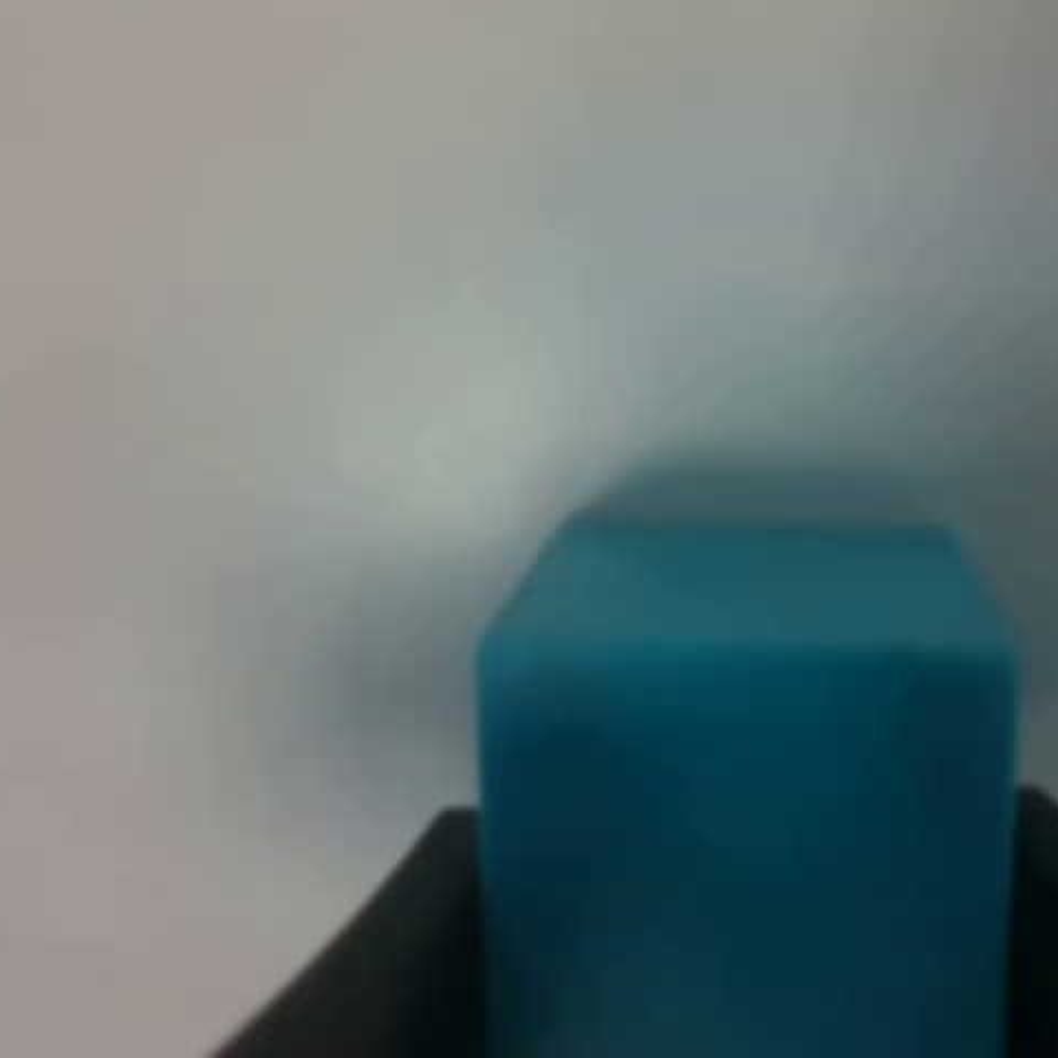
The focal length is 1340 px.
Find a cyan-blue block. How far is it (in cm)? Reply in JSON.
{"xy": [750, 726], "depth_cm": 9.8}
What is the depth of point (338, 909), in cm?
14.5
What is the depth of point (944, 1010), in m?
0.101
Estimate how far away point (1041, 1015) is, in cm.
10.4
